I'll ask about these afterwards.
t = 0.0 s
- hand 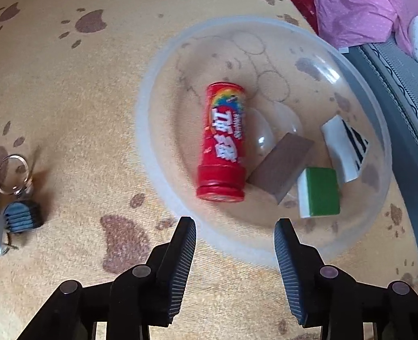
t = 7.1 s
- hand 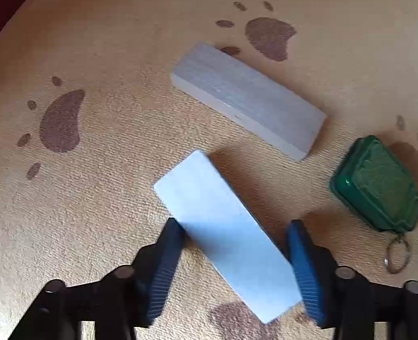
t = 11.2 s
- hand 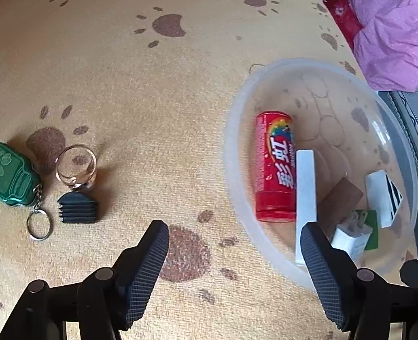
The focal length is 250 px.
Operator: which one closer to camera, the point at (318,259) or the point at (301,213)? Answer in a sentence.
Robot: The point at (318,259) is closer to the camera.
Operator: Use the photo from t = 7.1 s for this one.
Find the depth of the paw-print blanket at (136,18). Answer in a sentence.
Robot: That's 16.2 centimeters.
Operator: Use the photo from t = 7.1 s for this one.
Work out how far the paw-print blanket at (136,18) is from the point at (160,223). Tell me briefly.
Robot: ~15.1 centimeters
